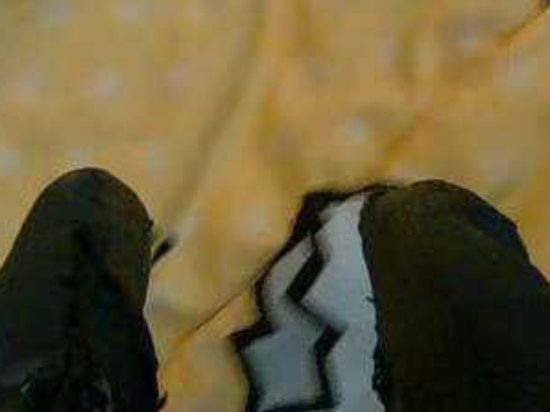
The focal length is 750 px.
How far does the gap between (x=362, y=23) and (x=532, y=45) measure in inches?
2.06

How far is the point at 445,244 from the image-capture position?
86 millimetres

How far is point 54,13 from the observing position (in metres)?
0.240

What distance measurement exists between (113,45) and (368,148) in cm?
8.9

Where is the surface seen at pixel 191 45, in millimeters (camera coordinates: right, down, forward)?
(-28, -53, 244)

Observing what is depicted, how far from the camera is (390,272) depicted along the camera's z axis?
9.4 centimetres

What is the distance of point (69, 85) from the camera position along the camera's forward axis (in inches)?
9.44

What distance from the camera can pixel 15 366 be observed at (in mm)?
63

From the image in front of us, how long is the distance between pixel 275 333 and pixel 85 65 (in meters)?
0.106

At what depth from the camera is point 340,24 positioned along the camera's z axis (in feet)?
0.804

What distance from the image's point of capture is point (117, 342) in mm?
75

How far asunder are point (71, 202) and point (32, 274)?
0.057ft

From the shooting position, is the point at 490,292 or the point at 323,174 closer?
the point at 490,292

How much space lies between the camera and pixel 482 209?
0.096 metres

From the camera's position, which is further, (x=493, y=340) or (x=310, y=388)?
(x=310, y=388)

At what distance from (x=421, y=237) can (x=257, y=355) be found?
17.0 centimetres

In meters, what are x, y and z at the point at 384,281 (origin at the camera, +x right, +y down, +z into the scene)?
(0.013, 0.009, 0.096)

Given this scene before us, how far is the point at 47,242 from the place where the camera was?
80 millimetres

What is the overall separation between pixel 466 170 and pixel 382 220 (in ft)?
0.446

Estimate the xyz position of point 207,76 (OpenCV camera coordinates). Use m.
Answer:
(-0.022, -0.042, 0.244)

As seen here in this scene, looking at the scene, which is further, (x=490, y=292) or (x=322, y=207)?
(x=322, y=207)
